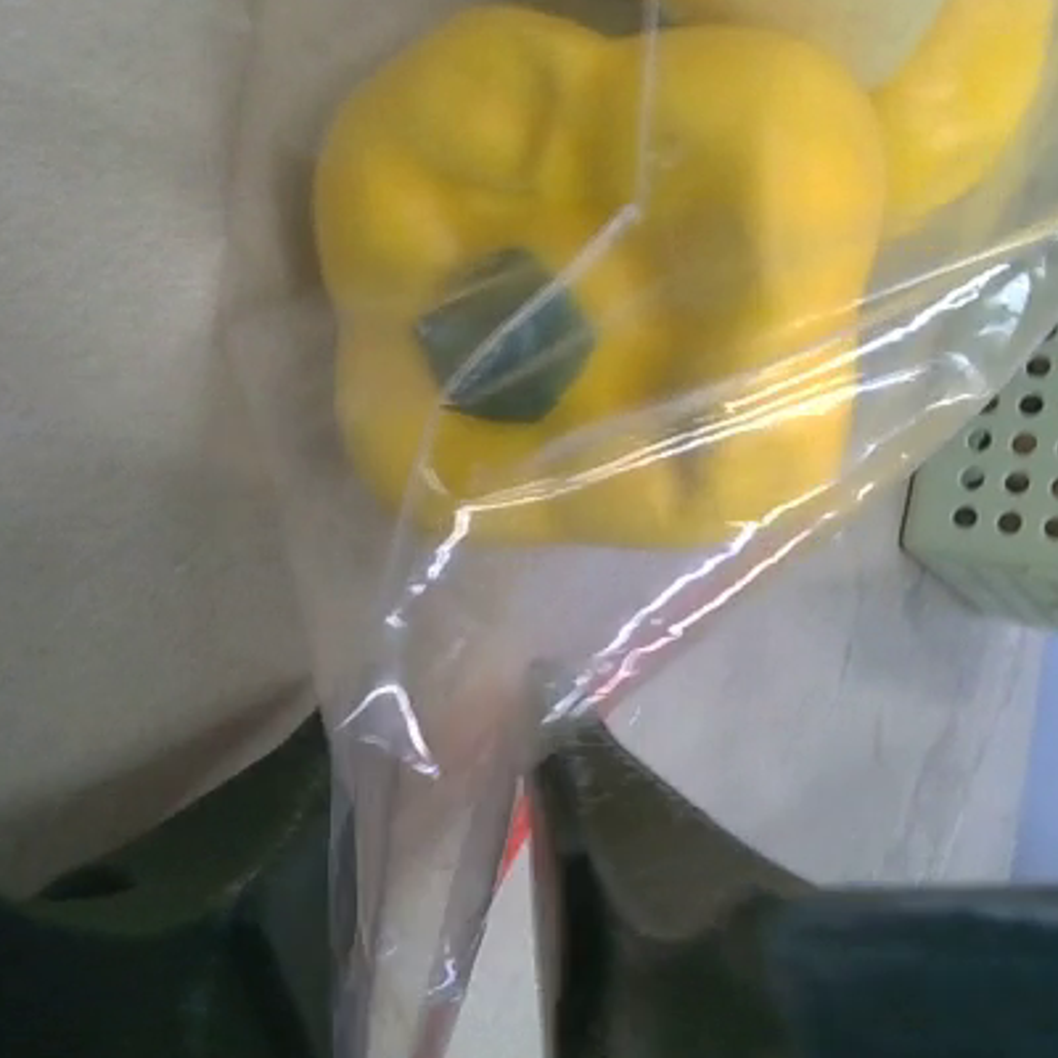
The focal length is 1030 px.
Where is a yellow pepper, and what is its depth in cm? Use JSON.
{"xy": [540, 281], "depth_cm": 11.5}
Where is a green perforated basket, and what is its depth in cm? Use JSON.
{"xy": [1027, 519], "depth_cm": 36.5}
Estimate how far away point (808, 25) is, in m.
0.128
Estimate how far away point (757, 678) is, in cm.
29.6
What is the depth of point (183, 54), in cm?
12.4
